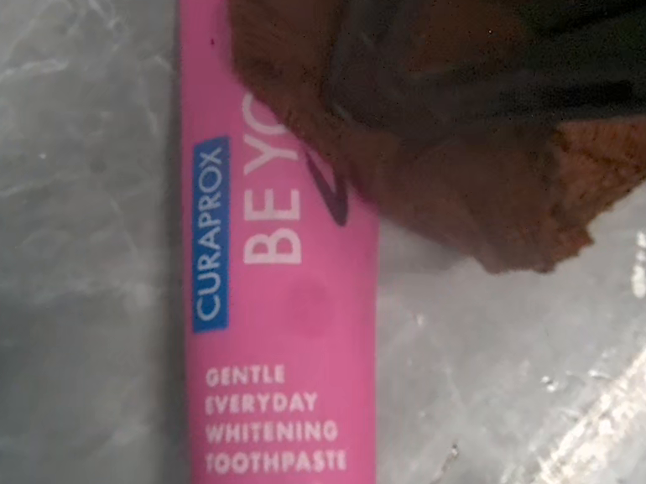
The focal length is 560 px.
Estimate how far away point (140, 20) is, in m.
0.124
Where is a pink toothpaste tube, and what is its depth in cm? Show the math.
Position in the image: (283, 233)
Endpoints: (187, 322), (374, 319)
Size in pixels = sqrt((374 - 187)**2 + (322 - 319)**2) = 187 px
Actual size ~ 3.2 cm
Depth = focal length * actual size / size in pixels = 560 * 3.2 / 187 = 9.6 cm
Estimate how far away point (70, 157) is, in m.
0.119
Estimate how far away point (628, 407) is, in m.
0.109
